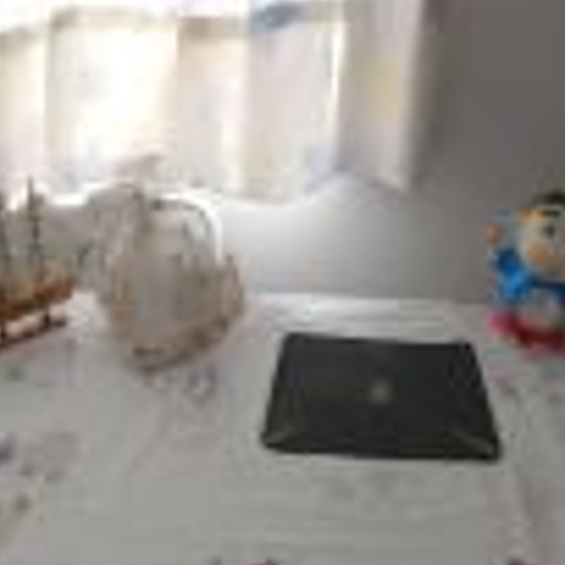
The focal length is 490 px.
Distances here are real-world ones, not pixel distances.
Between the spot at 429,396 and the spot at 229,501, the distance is two hundred fifty-nine millimetres.
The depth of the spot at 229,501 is four hundred four millimetres.
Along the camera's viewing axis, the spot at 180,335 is five hundred seventy-five millimetres out.
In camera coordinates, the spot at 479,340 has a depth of six hundred twenty-six millimetres.
